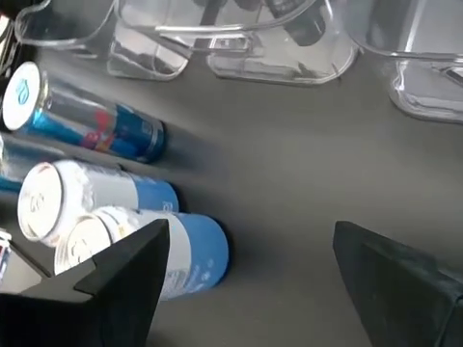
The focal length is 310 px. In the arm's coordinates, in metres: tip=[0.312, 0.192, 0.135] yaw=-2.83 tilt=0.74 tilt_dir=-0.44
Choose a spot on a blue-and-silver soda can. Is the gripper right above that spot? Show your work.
Blue-and-silver soda can: at (6, 154)
Where the gripper would land: (343, 220)
Offset right in the picture ≈ -0.235 m
Offset up in the picture ≈ 0.052 m
Picture right, in the arm's axes = (cos(yaw), sin(yaw)) = (cos(-2.83), sin(-2.83)) = (-0.952, -0.307)
Picture up, in the arm's axes = (-sin(yaw), cos(yaw)) = (0.307, -0.952)
Move = offset right × picture right + offset up × picture up = -0.235 × (-0.952, -0.307) + 0.052 × (0.307, -0.952) = (0.240, 0.023) m
Goal = tip + move = (0.312, 0.192) + (0.240, 0.023) = (0.552, 0.215) m
Distance to move = √(0.240² + 0.023²) = 0.241 m
Lined up (within 0.02 m)? 0.241 ≥ 0.02, so no
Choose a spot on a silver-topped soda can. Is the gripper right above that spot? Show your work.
Silver-topped soda can: at (51, 110)
Where the gripper would land: (343, 220)
Offset right in the picture ≈ -0.180 m
Offset up in the picture ≈ 0.081 m
Picture right, in the arm's axes = (cos(yaw), sin(yaw)) = (cos(-2.83), sin(-2.83)) = (-0.952, -0.307)
Picture up, in the arm's axes = (-sin(yaw), cos(yaw)) = (0.307, -0.952)
Move = offset right × picture right + offset up × picture up = -0.180 × (-0.952, -0.307) + 0.081 × (0.307, -0.952) = (0.196, -0.022) m
Goal = tip + move = (0.312, 0.192) + (0.196, -0.022) = (0.508, 0.170) m
Distance to move = √(0.196² + (-0.022)²) = 0.197 m
Lined up (within 0.02 m)? 0.197 ≥ 0.02, so no
